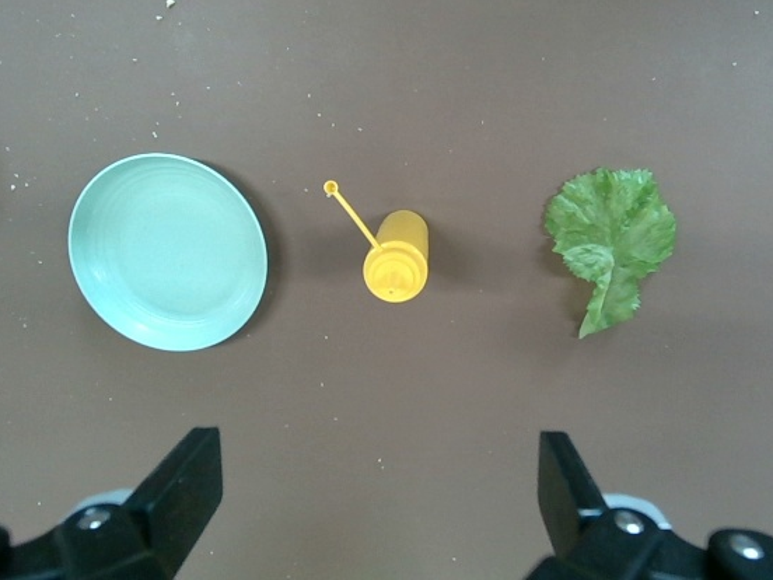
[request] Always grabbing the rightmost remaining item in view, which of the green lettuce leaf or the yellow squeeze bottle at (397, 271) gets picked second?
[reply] The yellow squeeze bottle
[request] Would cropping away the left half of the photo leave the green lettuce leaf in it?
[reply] Yes
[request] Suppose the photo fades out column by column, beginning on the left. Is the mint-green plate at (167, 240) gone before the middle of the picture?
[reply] Yes
